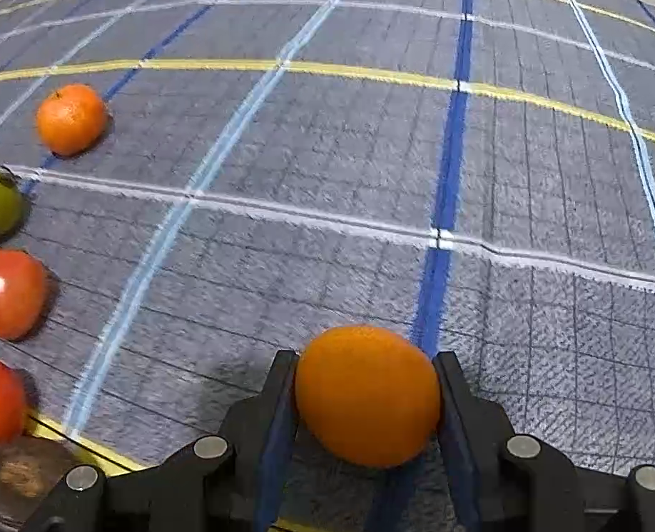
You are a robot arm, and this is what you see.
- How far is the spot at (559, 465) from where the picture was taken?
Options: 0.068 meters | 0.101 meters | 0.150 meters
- 0.068 meters
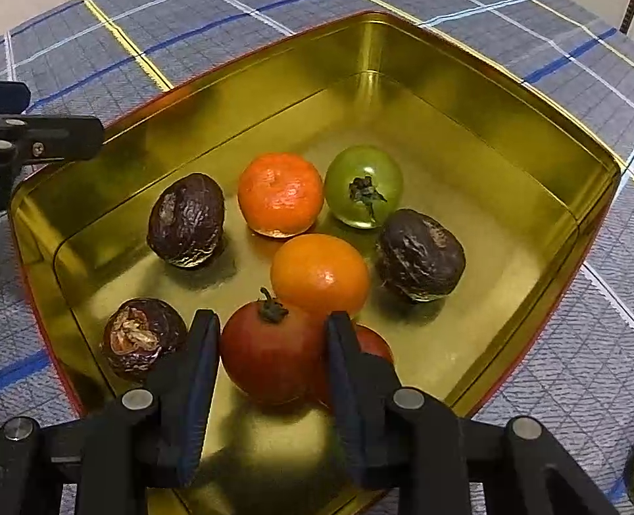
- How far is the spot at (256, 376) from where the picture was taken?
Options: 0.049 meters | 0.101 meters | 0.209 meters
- 0.101 meters
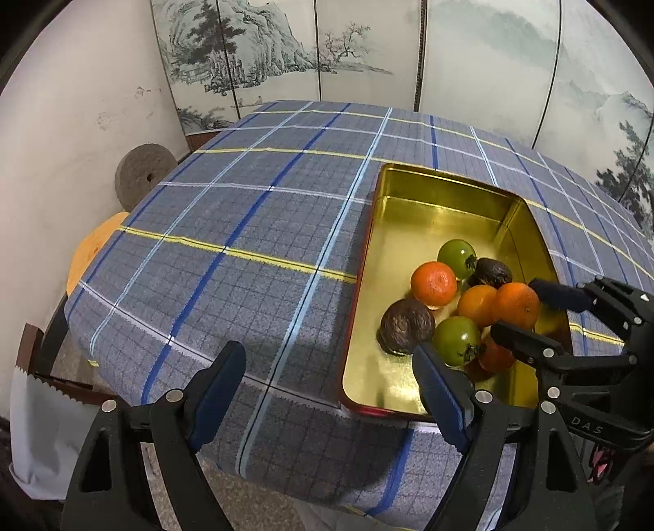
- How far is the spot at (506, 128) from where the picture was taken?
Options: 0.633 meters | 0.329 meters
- 0.633 meters
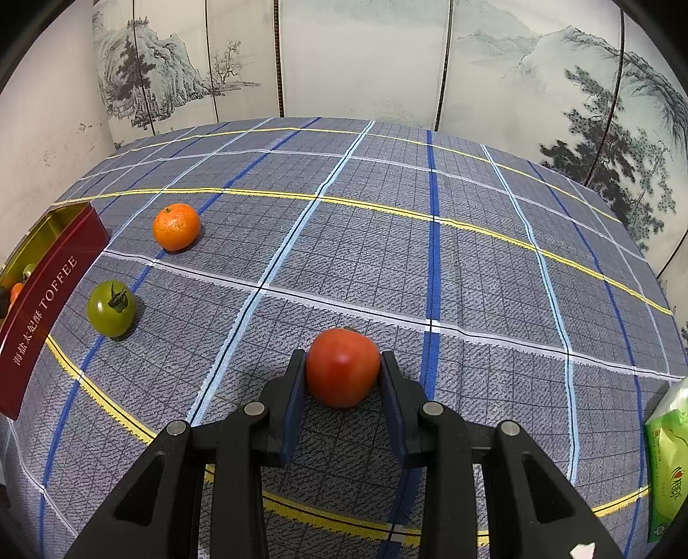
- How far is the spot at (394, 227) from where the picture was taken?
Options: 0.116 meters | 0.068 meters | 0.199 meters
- 0.199 meters
